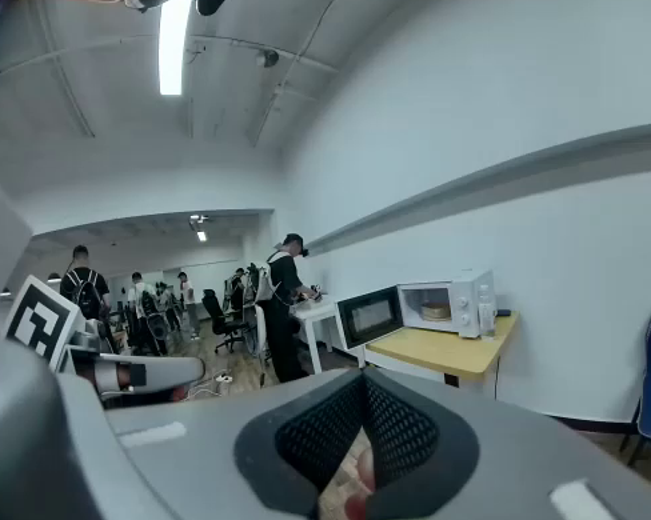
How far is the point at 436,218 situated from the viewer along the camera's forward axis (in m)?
1.149

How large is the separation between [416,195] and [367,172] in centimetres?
50.6

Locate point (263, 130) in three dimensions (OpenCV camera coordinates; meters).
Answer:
(-0.959, -1.892, 2.720)

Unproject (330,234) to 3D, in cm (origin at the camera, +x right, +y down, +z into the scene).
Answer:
(4.6, -27.3, 211.3)

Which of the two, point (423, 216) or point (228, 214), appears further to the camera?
point (228, 214)

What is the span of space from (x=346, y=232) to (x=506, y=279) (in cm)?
154.3

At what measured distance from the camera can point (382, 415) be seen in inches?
3.13

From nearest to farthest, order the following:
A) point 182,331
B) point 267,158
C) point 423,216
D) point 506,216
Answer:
1. point 506,216
2. point 423,216
3. point 267,158
4. point 182,331

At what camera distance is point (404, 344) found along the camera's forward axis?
810 mm

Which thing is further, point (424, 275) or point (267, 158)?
point (267, 158)

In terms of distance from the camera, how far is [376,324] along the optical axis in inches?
38.15

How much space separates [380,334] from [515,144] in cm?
110.9

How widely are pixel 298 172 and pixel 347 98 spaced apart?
1.238 meters

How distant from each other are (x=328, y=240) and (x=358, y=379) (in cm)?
237.0

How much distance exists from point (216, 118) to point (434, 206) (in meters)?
3.098

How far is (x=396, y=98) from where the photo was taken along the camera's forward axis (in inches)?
43.71

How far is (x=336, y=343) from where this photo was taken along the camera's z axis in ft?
8.351

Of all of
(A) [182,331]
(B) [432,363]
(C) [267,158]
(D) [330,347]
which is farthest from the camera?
(A) [182,331]

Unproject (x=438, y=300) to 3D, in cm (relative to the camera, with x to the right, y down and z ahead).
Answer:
(65.2, 23.6, 103.6)

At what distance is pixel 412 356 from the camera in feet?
2.250

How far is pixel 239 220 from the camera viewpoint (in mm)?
5867

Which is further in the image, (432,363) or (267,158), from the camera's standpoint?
(267,158)

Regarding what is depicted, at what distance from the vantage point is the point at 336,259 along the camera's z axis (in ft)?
7.633
